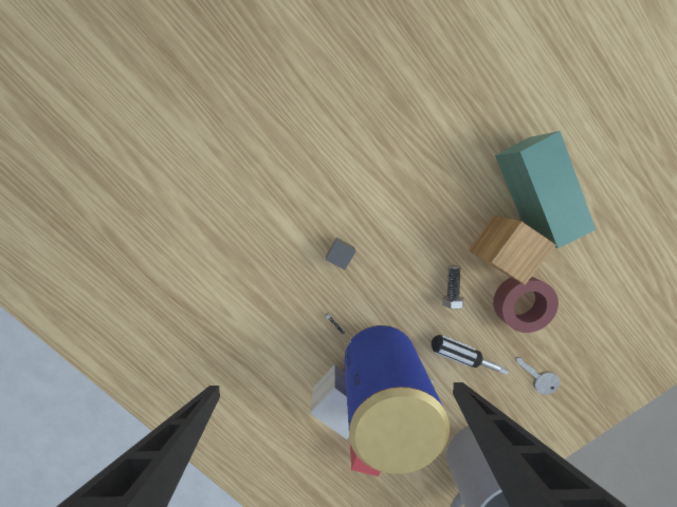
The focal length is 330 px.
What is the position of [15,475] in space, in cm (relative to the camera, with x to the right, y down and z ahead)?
(-127.4, 87.8, 129.3)

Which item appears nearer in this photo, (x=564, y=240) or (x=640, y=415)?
(x=564, y=240)

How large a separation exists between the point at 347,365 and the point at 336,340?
3.9 centimetres

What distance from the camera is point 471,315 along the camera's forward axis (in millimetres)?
336

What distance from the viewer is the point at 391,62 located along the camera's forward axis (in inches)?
11.10

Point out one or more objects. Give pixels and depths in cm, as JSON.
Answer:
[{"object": "cube", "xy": [341, 254], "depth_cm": 29.8}, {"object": "screwdriver", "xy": [462, 354], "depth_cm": 32.5}, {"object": "block", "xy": [331, 401], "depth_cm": 30.9}, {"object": "can", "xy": [391, 402], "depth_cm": 23.0}, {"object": "bolt", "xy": [333, 322], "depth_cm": 33.0}]

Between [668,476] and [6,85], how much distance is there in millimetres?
1020

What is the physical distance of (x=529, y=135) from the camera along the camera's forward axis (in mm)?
297

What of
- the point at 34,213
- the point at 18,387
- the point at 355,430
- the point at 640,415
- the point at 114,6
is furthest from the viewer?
the point at 18,387

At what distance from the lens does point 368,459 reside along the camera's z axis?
0.790 ft

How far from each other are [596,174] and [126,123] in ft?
1.410

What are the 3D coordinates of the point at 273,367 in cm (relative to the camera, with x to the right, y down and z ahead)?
(-6.8, 12.0, 34.5)

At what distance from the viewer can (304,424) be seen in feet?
1.184

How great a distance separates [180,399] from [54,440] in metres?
1.413

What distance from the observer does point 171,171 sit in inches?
11.77

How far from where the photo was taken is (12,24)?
271 mm

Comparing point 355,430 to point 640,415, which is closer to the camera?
point 355,430

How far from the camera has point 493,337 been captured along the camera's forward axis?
34.1 cm
